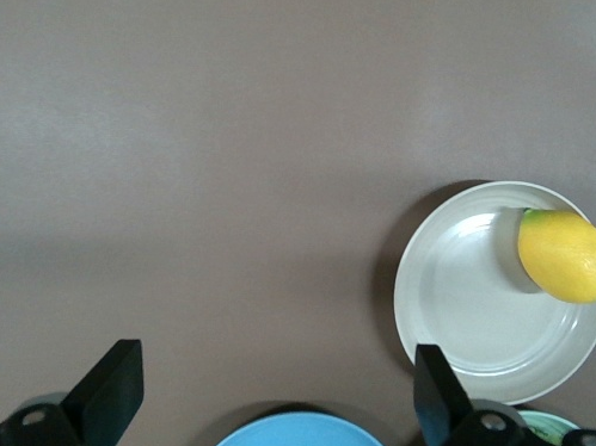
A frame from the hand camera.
- Horizontally, is the beige plate at (472, 304) on the left of the gripper?
= No.
- To end up at the beige plate at (472, 304), should the lemon at (565, 254) be nudged left or right?
= left
